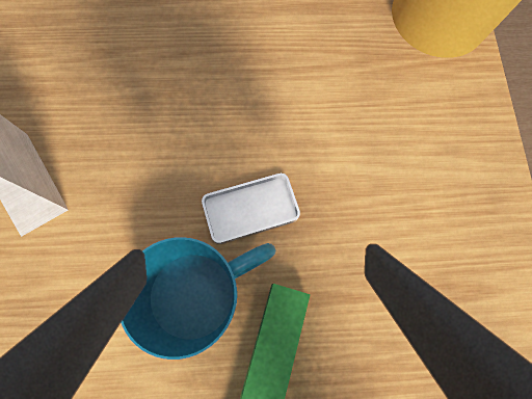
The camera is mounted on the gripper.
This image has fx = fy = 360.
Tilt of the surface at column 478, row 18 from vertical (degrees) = 1
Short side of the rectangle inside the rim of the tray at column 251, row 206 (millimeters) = 39
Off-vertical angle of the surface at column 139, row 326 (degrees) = 2
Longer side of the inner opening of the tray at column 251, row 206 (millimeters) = 71
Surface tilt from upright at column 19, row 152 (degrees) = 0
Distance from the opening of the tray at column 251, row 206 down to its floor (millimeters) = 8
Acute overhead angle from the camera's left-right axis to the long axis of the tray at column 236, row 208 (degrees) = 18
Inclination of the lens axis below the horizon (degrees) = 75
